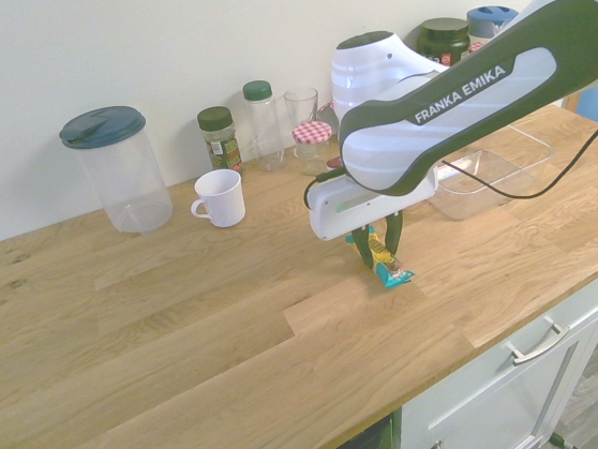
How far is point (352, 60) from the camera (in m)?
0.466
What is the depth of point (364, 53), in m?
0.458
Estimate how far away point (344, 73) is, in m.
0.476
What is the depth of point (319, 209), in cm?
55.0
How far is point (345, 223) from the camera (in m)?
0.581
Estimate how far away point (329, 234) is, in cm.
57.6
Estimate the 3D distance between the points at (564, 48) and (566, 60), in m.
0.008
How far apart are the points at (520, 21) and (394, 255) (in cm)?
43.7
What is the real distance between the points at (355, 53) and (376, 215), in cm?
23.6
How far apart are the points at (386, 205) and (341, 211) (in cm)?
7.3
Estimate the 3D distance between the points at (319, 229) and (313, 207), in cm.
3.2
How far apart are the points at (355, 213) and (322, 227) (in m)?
0.051
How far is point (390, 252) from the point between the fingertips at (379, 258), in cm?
2.0
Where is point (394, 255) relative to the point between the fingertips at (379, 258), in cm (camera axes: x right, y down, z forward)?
2.4, -0.6, -0.4
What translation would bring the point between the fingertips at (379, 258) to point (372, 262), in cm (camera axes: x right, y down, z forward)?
-1.4, 0.2, -2.2
